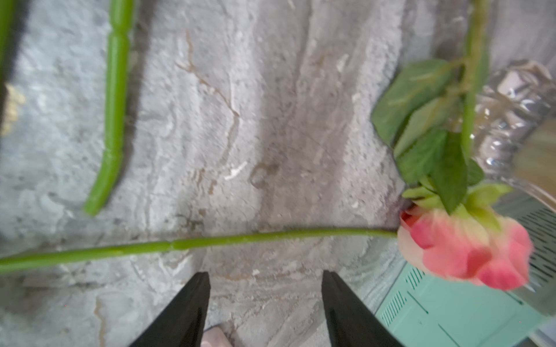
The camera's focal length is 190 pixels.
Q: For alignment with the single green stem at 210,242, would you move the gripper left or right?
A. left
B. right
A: A.
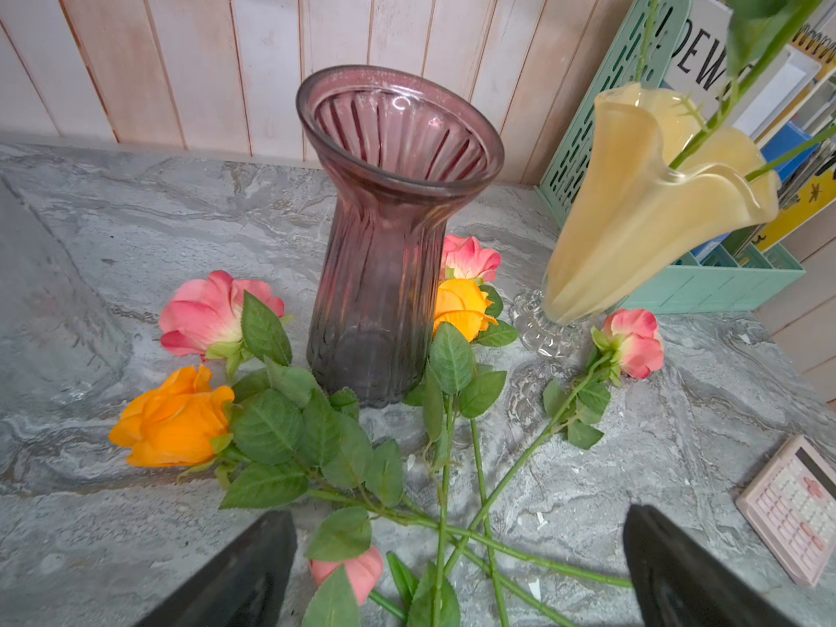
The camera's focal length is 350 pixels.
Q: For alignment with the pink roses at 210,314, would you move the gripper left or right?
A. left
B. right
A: A.
